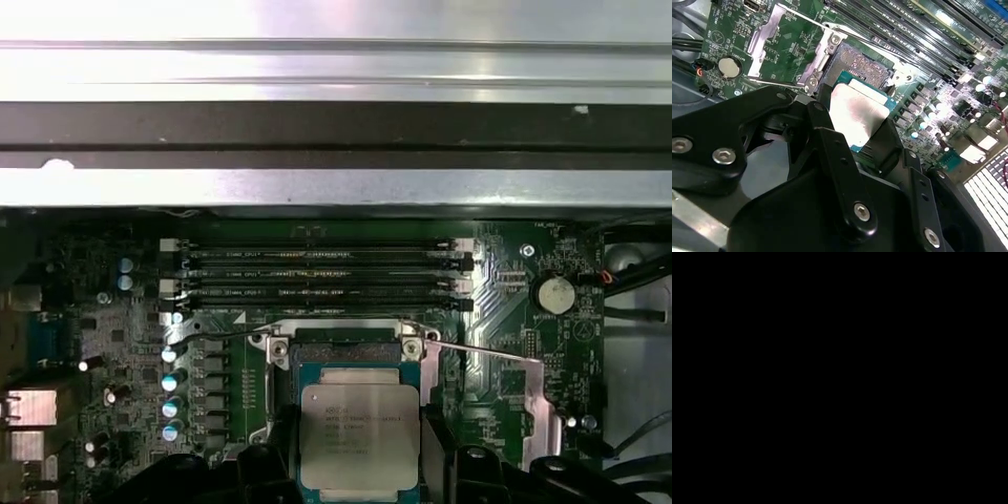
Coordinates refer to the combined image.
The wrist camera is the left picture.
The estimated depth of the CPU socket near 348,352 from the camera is 22.2 cm.
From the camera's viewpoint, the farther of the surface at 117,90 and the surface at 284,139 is the surface at 117,90.
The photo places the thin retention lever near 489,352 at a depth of 22.2 cm.
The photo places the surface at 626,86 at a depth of 25.1 cm.
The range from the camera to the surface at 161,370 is 22.4 cm.
